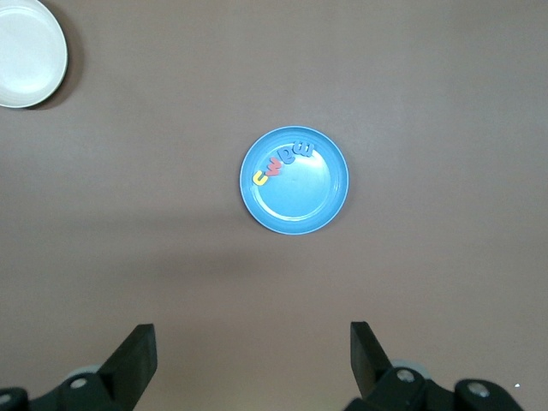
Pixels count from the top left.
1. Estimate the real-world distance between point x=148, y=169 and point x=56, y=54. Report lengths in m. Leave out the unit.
0.263
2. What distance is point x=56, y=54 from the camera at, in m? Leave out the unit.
0.598
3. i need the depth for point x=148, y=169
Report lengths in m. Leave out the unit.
0.627
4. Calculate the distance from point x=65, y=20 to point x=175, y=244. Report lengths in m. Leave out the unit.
0.456
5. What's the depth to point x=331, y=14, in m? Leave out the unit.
0.591
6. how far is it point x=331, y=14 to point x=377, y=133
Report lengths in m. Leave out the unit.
0.228
